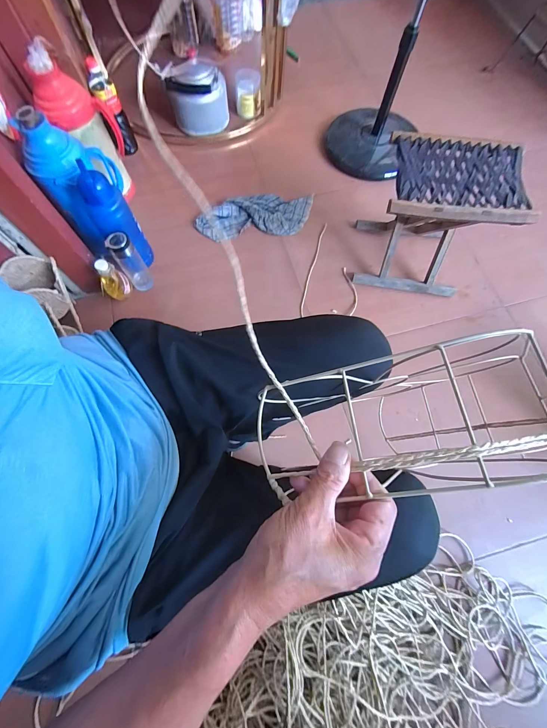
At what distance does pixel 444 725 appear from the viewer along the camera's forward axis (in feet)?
1.92

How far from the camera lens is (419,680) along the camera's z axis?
0.59 meters

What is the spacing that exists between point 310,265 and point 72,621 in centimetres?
94.3

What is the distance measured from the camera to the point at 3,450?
0.21 meters

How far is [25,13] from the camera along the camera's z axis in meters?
0.72

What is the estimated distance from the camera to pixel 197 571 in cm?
29.6

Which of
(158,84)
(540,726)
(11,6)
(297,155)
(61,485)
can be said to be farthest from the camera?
(297,155)

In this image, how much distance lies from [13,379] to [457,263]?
1121 millimetres

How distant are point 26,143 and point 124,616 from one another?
948mm

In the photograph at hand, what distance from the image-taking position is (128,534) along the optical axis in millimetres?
282

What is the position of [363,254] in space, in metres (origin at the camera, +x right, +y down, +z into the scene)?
(0.298, -0.364, 0.982)

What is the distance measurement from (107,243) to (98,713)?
84.1 centimetres

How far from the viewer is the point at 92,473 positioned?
264mm

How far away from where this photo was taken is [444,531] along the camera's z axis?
0.70 metres

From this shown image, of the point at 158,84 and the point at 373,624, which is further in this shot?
the point at 158,84

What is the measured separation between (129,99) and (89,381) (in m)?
1.25

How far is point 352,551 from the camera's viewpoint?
21.4 cm

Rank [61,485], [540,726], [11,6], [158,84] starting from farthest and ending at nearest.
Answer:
[158,84] → [11,6] → [540,726] → [61,485]

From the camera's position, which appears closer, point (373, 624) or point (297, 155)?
point (373, 624)

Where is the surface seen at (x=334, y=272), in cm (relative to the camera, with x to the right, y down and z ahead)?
(19.7, -29.8, 95.3)

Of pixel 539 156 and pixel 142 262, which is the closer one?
pixel 142 262

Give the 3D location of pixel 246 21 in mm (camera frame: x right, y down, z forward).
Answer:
(-125, -1504, 1271)

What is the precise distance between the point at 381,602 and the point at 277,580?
598 millimetres
